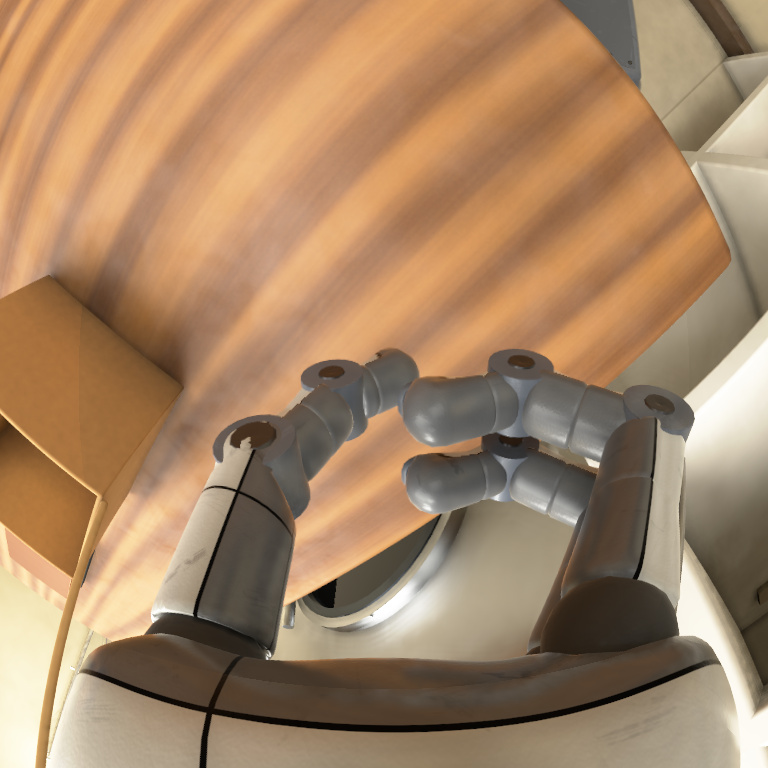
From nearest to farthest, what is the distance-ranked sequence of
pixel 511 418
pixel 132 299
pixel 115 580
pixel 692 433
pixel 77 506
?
pixel 511 418 < pixel 132 299 < pixel 77 506 < pixel 692 433 < pixel 115 580

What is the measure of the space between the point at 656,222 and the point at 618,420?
0.173 metres

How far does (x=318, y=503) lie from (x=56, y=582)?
0.410 metres

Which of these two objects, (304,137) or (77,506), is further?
(77,506)

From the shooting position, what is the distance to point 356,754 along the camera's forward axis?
0.065 ft

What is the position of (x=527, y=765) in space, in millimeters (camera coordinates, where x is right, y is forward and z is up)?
(11, 18, -29)

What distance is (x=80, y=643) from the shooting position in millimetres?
1785

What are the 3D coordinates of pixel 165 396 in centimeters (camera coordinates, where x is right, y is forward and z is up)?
(-13.2, 20.9, -0.8)

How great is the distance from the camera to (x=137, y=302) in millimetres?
198

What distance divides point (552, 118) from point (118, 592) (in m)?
0.671

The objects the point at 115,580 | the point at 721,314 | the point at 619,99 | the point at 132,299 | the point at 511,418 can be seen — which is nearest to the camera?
the point at 511,418

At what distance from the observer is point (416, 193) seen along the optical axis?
17.0cm

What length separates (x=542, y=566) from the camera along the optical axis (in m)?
0.379

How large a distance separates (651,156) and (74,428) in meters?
0.330

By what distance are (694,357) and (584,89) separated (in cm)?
91.3

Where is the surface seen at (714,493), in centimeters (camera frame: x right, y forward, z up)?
(47.3, 39.9, -15.7)

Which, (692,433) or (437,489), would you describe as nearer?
(437,489)

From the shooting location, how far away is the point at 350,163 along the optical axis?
0.163m

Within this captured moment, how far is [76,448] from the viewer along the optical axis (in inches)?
5.66

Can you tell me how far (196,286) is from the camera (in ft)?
0.636

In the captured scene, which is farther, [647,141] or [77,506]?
[77,506]

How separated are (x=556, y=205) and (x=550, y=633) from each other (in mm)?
190

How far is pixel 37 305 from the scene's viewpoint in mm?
166
